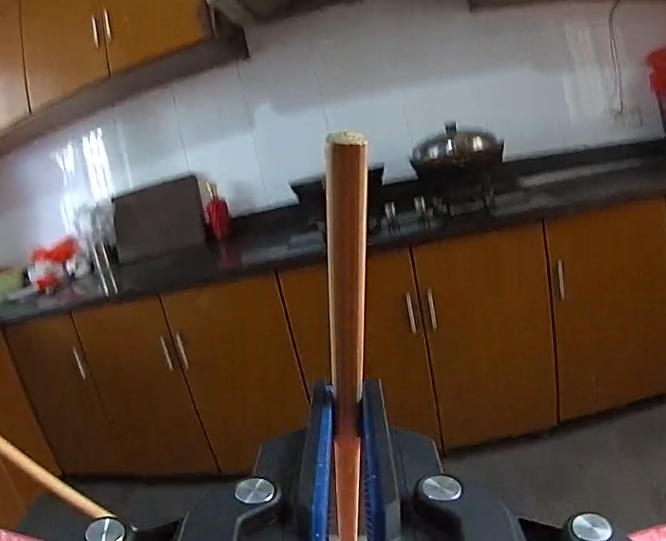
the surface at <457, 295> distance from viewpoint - 1.3 m
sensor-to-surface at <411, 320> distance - 1.4 m
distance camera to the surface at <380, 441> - 0.1 m
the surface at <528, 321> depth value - 1.3 m
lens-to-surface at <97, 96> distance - 1.7 m
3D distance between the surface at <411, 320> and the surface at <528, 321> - 0.3 m
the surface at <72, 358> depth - 1.5 m
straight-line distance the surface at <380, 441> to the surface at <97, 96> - 2.0 m
